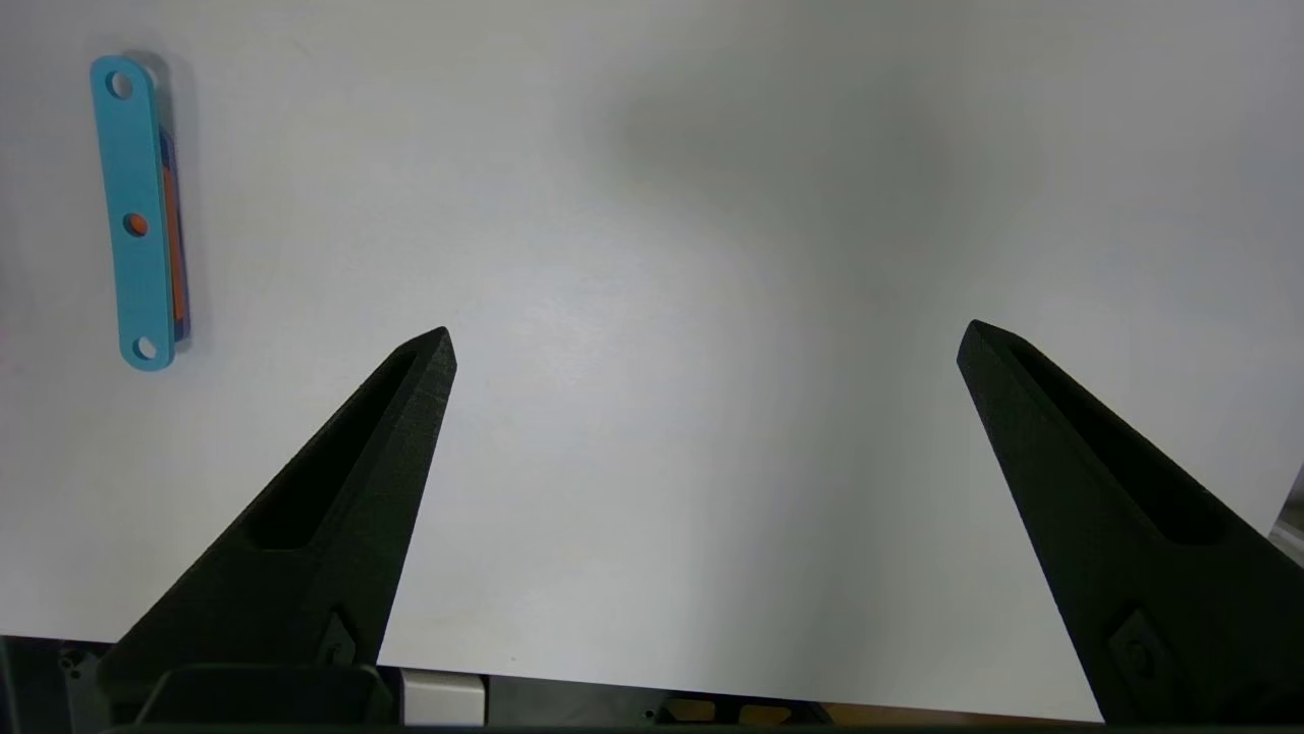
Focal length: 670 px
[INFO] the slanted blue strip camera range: 23.9 centimeters
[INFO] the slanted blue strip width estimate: 2.1 centimeters
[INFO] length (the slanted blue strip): 11.7 centimeters
